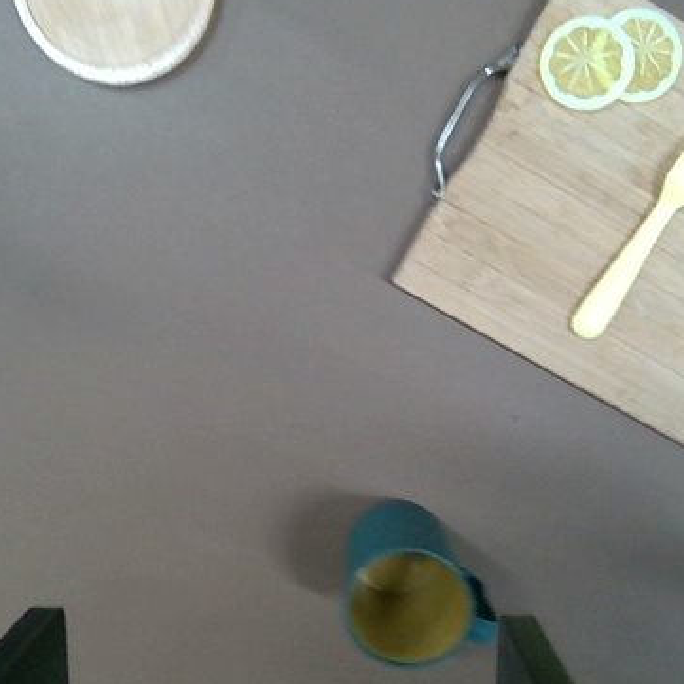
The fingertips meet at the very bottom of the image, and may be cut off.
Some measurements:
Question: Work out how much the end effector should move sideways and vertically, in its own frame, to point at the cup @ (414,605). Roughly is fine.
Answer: 7 cm to the right, 13 cm down.

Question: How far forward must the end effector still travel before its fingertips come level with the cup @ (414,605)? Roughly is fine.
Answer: Approx. 35 cm.

